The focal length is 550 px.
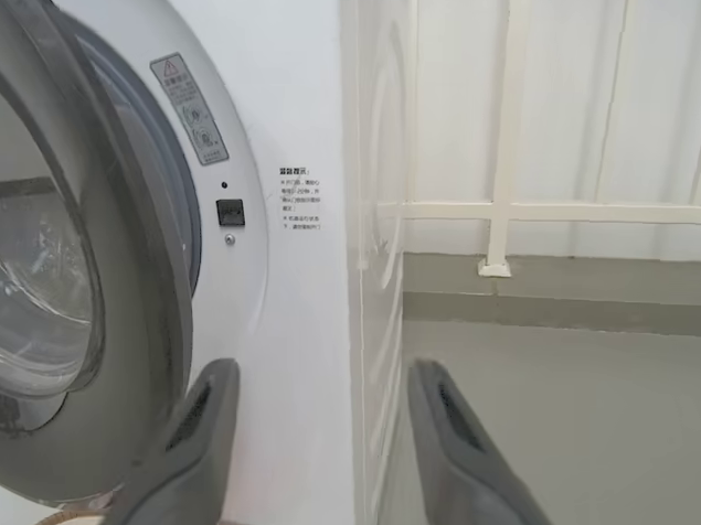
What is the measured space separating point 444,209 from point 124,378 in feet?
3.17

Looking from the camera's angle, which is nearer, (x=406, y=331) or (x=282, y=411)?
(x=282, y=411)

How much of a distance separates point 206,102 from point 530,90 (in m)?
0.98

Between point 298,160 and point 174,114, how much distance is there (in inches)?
4.21

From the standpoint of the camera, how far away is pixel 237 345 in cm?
47.2

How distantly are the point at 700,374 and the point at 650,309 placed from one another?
20.1cm

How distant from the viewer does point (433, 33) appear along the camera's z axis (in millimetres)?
1195

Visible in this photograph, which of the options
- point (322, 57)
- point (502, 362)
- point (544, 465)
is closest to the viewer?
point (322, 57)

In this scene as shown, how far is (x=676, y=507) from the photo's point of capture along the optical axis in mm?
734

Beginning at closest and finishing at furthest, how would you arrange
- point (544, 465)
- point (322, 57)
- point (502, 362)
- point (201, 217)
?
1. point (322, 57)
2. point (201, 217)
3. point (544, 465)
4. point (502, 362)

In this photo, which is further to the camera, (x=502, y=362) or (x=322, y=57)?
(x=502, y=362)

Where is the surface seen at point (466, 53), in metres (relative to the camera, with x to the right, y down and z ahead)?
(0.241, -0.443, 1.199)

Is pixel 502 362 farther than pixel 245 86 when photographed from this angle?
Yes

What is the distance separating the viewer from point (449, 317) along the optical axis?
124.7 centimetres

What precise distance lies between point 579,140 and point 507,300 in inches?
15.01

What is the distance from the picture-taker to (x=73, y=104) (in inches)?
10.47

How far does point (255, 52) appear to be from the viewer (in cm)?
36.6

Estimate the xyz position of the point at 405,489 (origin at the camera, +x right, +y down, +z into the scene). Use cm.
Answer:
(7.4, 31.6, 74.9)

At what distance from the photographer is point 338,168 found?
0.39 metres

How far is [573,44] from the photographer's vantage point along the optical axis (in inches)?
46.09

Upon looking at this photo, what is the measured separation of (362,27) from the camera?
1.315ft

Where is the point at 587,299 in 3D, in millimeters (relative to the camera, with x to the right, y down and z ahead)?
(507, 82, 1218)

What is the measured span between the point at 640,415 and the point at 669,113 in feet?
2.12
